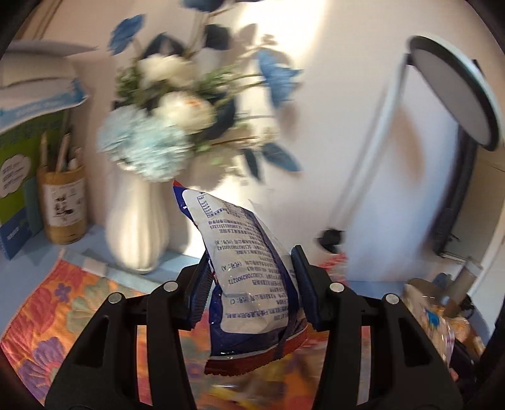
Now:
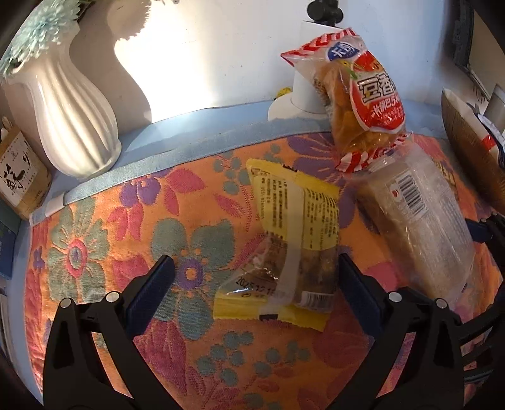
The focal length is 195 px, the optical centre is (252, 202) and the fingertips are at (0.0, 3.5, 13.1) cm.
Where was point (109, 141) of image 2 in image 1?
[156, 256]
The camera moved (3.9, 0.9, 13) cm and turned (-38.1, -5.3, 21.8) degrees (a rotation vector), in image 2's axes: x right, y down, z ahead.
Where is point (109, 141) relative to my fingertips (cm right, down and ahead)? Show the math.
Match in image 1: (156, 256)
Lens distortion: too large to triangulate
Depth by eye ≈ 15.8 cm
Right of the camera ≈ -15.2 cm
Down from the camera ≈ -6.6 cm
Offset = (right, down, depth) - fingertips = (-15.2, -6.6, 15.8) - (0.0, 3.5, 13.1) = (-15.2, -10.1, 2.7) cm
Between the fingers? no
